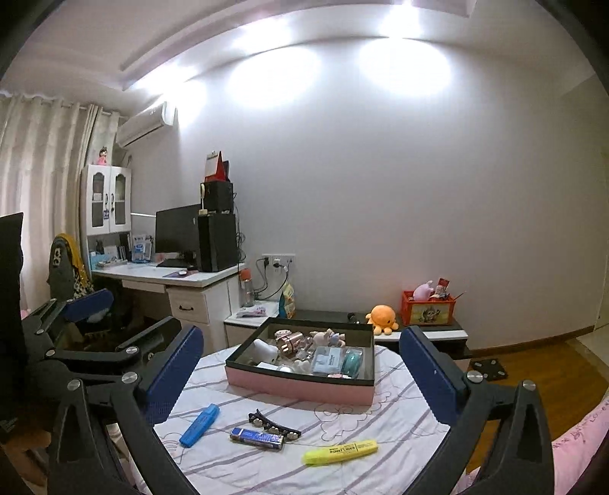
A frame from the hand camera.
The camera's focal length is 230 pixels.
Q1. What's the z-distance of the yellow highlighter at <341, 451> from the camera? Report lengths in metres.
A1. 0.23 m

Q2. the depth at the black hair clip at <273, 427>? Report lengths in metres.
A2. 0.29 m

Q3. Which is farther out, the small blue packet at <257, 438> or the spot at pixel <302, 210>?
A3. the spot at pixel <302, 210>

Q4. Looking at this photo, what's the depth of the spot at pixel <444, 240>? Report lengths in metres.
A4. 1.32 m

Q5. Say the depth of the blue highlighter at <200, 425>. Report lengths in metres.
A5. 0.28 m

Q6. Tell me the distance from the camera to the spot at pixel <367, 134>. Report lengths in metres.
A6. 1.34 m

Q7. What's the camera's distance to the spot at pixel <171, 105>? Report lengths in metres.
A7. 1.62 m

